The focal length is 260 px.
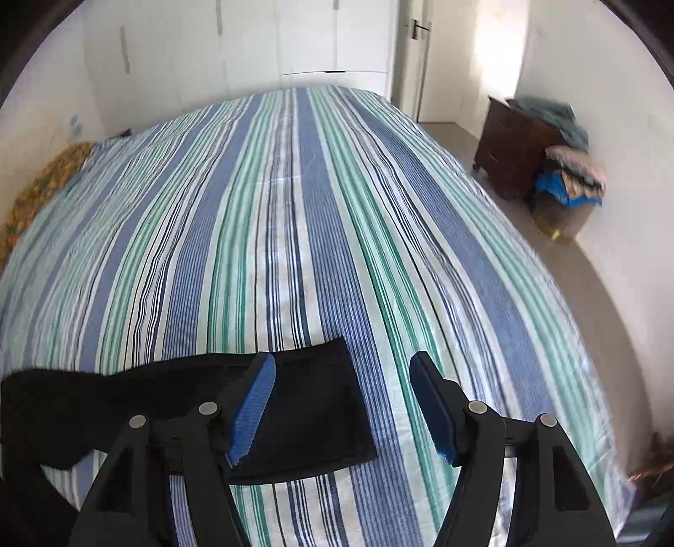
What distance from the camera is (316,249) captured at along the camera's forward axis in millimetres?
347

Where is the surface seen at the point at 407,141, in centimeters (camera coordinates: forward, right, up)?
(56.7, 17.0, 37.6)

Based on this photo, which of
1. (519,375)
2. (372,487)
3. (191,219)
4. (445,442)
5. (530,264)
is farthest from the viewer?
(191,219)

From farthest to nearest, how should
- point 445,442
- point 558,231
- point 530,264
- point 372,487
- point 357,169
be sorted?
point 558,231 → point 357,169 → point 530,264 → point 372,487 → point 445,442

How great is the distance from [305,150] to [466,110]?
2.501m

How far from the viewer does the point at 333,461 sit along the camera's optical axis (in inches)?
7.99

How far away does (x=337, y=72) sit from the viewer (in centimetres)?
135.1

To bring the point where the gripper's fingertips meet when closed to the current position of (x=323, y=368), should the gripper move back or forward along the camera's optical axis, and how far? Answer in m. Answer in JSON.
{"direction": "forward", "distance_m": 0.125}

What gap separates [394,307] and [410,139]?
0.522 m

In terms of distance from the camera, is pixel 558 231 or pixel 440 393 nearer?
pixel 440 393

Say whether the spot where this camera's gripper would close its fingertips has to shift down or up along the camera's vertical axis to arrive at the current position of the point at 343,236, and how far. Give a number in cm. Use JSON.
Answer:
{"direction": "up", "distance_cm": 11.1}

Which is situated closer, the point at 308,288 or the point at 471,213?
the point at 308,288

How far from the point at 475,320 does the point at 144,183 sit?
2.648ft

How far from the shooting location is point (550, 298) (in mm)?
303

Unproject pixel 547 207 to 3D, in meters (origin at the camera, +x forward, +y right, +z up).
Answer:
(1.090, 1.194, 0.472)

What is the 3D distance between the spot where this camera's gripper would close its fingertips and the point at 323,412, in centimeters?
13.1

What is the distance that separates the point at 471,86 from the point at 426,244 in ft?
8.662

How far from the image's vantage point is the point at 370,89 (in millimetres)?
1488

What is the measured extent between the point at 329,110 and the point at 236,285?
728 millimetres

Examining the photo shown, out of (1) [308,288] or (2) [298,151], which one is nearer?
(1) [308,288]

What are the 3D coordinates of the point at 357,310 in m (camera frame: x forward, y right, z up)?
(0.293, 0.019, -0.024)

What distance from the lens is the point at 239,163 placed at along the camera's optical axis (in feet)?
1.656

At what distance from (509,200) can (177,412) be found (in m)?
1.733

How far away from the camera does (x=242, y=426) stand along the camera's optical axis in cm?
7.1

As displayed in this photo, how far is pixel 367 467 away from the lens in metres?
0.199

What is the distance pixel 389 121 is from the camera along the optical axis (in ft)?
2.164

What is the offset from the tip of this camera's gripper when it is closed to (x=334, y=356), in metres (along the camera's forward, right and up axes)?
(0.132, -0.008, -0.033)
